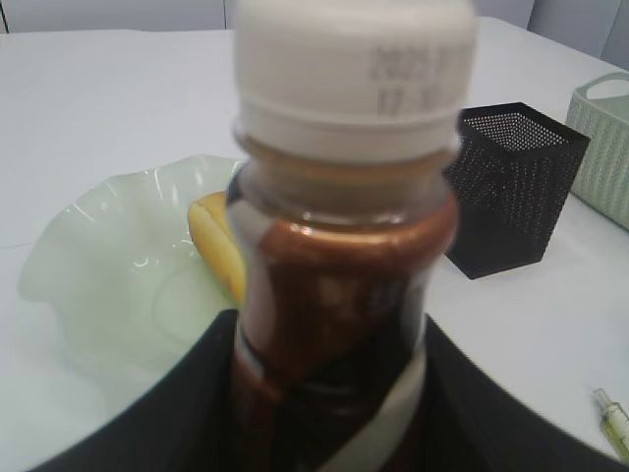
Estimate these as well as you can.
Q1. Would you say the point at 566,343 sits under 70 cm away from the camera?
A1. Yes.

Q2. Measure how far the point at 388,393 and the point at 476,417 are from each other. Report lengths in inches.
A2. 0.5

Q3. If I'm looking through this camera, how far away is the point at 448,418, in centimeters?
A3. 7.9

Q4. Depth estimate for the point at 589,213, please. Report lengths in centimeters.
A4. 45.9

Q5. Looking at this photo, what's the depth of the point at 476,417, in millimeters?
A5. 75

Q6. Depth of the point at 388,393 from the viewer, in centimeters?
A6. 8.0

